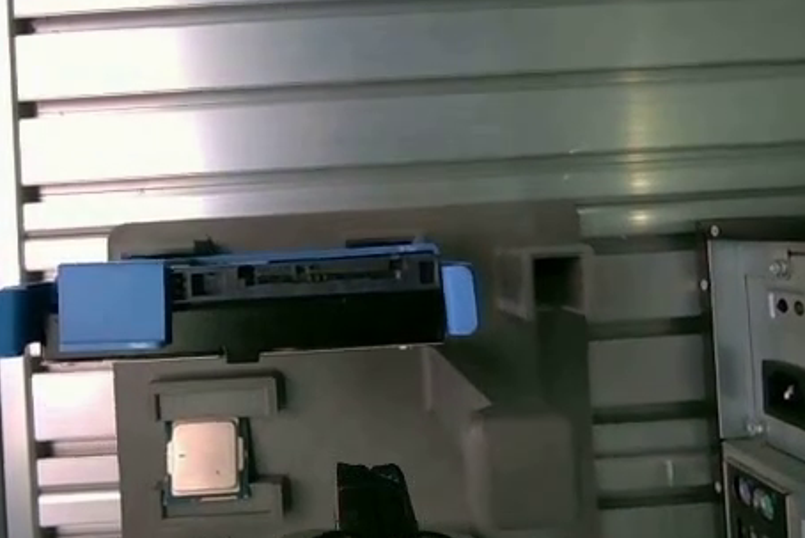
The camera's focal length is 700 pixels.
- When the disk is the comparison point, does the small square processor chip sit farther from the camera or closer to it?
= farther
- which way does the small square processor chip move in the image to get to the disk, up or down?
= up
- Looking at the gripper camera image, is the small square processor chip wider than 1.4 centimeters?
= yes
